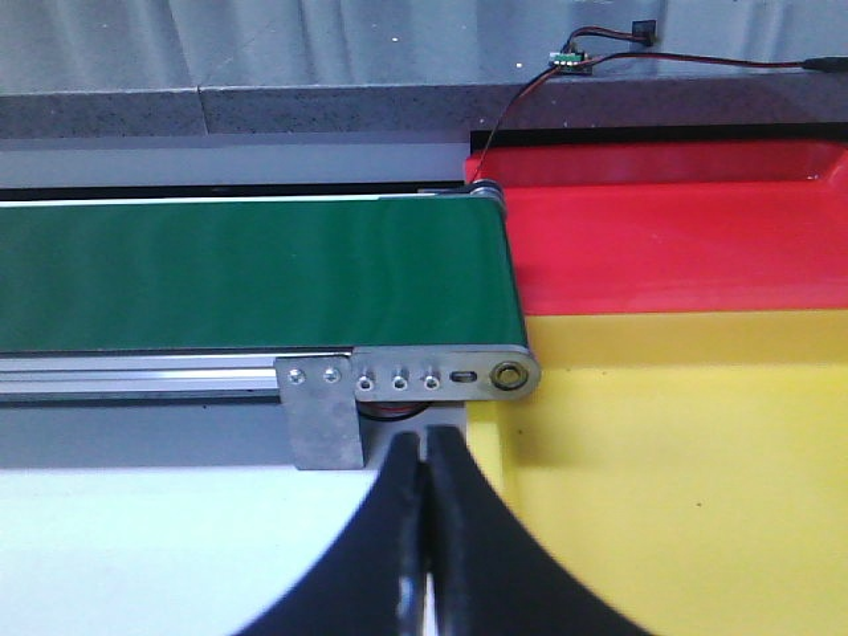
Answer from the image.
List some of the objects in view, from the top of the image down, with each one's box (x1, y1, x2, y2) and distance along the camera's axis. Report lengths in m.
1. black cable connector: [632, 20, 657, 48]; 0.596 m
2. black cable connector: [800, 56, 848, 73]; 0.499 m
3. red tray: [480, 140, 848, 315]; 0.499 m
4. green conveyor belt: [0, 196, 526, 355]; 0.336 m

